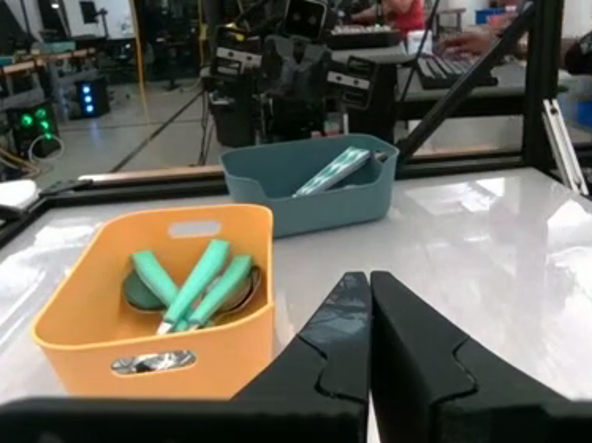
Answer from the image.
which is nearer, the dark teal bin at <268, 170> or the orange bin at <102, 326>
The orange bin
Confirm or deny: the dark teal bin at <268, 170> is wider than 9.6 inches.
No
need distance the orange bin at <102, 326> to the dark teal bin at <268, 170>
13.9 inches
